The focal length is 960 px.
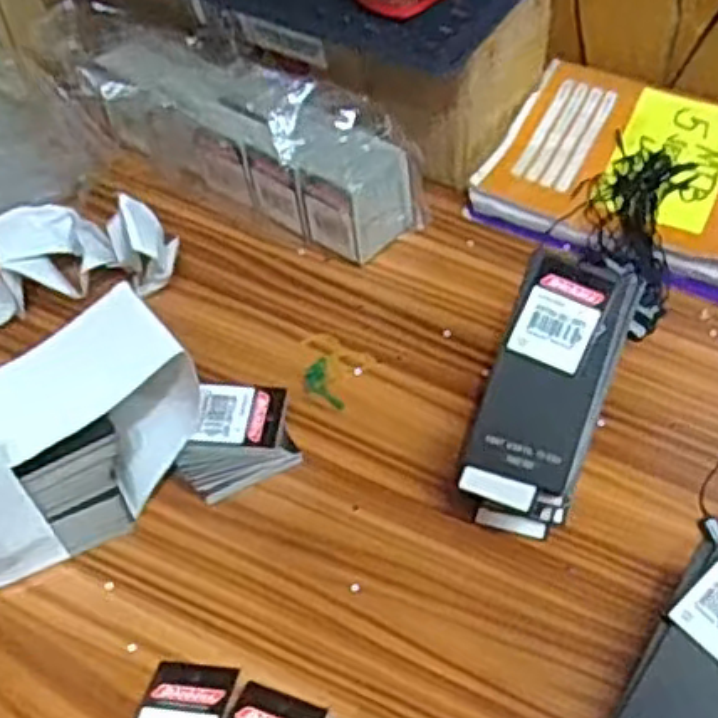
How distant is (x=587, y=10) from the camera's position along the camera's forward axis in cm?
64.8

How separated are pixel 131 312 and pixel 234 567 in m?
0.121

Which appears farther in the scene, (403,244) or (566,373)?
(403,244)

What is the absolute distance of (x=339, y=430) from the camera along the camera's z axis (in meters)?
0.502

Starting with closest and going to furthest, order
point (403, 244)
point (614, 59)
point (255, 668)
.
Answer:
point (255, 668) < point (403, 244) < point (614, 59)

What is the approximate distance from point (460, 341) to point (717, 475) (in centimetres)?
15.9

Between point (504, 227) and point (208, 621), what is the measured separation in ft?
0.976

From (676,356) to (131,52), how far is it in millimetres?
366

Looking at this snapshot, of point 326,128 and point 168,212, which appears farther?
point 168,212

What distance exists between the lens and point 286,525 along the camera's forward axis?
466mm

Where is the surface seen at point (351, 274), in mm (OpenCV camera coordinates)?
(-2, -47, 581)

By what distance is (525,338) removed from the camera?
450mm

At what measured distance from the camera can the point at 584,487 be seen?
46.7cm

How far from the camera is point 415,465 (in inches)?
18.98

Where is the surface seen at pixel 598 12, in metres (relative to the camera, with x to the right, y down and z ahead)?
(0.158, -0.224, 0.647)

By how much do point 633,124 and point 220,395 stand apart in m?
0.328

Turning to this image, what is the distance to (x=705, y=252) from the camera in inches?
21.79

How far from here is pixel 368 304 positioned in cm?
56.5

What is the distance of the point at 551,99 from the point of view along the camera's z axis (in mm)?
648

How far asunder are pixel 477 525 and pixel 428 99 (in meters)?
0.279

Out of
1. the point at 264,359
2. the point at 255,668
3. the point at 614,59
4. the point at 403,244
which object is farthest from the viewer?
the point at 614,59

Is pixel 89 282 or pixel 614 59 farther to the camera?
pixel 614 59

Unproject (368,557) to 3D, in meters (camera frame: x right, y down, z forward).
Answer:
(0.004, 0.093, 0.450)
